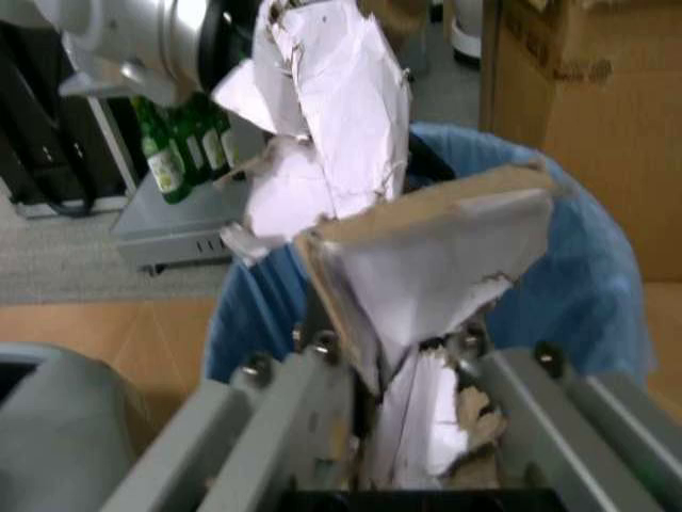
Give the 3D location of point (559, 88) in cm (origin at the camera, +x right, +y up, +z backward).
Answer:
(33.0, 18.8, -50.2)

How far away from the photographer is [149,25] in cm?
23.9

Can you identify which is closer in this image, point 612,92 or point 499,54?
point 612,92

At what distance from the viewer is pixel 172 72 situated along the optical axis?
0.257 metres

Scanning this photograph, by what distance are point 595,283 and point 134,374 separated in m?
0.814

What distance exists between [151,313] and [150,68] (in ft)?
2.226

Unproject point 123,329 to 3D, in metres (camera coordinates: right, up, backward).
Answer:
(-0.513, -0.128, -0.816)

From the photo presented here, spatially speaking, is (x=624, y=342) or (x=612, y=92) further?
(x=612, y=92)

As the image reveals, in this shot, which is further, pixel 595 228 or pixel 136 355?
pixel 136 355

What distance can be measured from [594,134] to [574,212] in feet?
1.434

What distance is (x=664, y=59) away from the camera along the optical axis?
460mm

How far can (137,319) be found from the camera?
32.48 inches

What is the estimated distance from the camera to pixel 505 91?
27.01 inches

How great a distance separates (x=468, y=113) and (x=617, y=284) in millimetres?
1027

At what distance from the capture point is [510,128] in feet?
2.214

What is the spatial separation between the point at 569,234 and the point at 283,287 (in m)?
0.184

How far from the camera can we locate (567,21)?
464 millimetres

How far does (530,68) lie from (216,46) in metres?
0.547

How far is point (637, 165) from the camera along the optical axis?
21.07 inches

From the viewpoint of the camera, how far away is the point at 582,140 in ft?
1.746

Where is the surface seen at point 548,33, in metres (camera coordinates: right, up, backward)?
(0.319, 0.254, -0.512)

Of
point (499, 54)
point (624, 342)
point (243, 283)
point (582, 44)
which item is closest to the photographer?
point (624, 342)

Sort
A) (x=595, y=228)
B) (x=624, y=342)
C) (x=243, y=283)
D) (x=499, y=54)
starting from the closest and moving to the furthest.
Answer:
(x=624, y=342) → (x=595, y=228) → (x=243, y=283) → (x=499, y=54)
